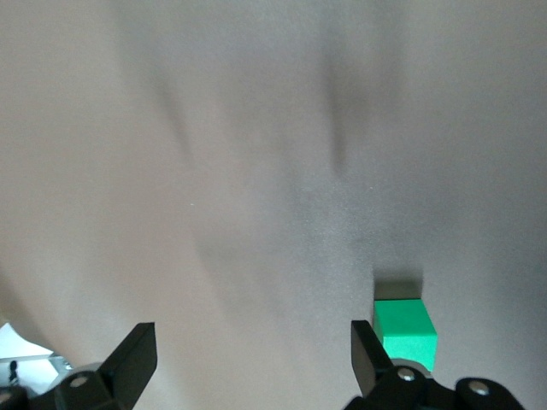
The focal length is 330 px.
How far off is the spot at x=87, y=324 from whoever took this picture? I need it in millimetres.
About 285 millimetres
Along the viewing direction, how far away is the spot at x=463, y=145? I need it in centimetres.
About 19.5 centimetres
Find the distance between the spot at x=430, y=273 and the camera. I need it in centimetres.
About 23.3 centimetres
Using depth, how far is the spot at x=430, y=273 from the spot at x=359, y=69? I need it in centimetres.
About 14.8 centimetres
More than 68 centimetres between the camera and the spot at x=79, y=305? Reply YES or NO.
NO
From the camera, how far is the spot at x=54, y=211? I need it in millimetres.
About 240 millimetres
